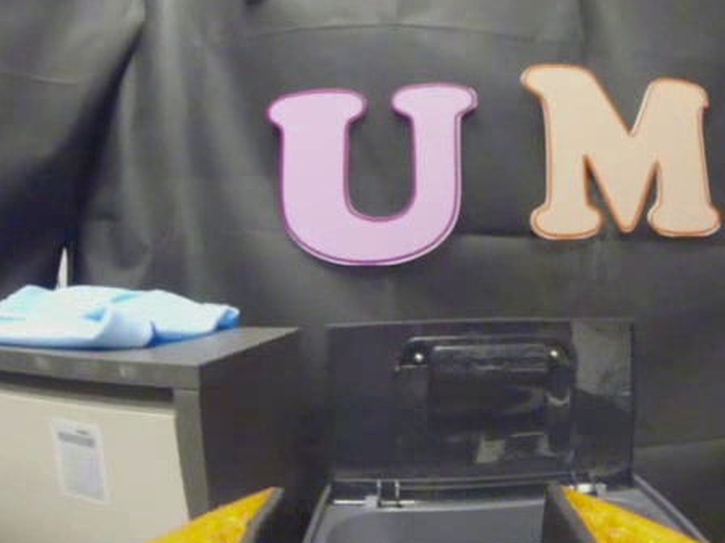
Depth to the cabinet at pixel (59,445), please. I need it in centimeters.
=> That's 24 centimeters.
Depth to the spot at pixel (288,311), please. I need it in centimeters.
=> That's 76 centimeters.
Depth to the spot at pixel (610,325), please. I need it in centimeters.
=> That's 52 centimeters.
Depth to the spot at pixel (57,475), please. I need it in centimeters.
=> That's 24 centimeters.
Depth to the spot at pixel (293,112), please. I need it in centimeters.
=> That's 76 centimeters.
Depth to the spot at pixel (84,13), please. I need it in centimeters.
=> That's 64 centimeters.
